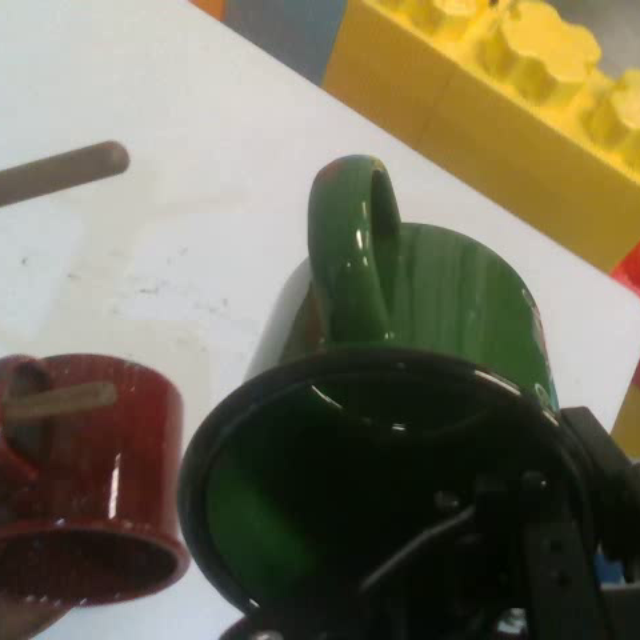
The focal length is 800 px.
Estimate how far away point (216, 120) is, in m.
0.638
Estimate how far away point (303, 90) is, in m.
0.690
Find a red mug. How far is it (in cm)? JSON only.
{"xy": [80, 467], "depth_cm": 33.7}
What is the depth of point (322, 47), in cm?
101.5
